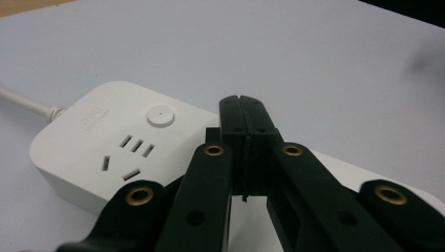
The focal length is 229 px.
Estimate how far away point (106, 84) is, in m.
0.139
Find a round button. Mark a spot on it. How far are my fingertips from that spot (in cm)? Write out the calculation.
Where the fingertips would meet: pixel (232, 116), depth ≈ 10.8 cm
Round button: pixel (161, 114), depth ≈ 12.5 cm
Forward = object depth − fingertip depth = 12.5 − 10.8 = 1.7 cm
Right of the fingertips ≈ -3.8 cm
Down from the fingertips ≈ -0.1 cm
Distance = √(forward² + right² + down²) = √(1.7² + (-3.8)² + (-0.1)²) = 4.2 cm
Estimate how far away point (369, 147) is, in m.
0.175
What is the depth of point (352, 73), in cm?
24.2
